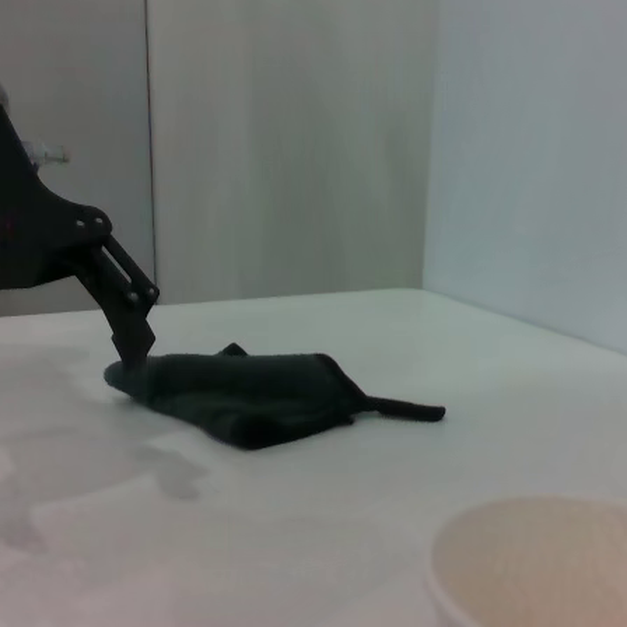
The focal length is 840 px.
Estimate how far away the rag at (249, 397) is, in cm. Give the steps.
Physical span ≈ 19.3 cm
Opposite edges: (107, 380), (439, 420)
Apparent span = √((439 − 107)² + (420 − 380)²) = 334 px
Distance from the camera = focal length × physical span ÷ apparent span = 840 × 19.3 ÷ 334 = 48.5 cm
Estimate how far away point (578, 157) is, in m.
0.68
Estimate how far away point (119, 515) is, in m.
0.37
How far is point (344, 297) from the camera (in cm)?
82.3
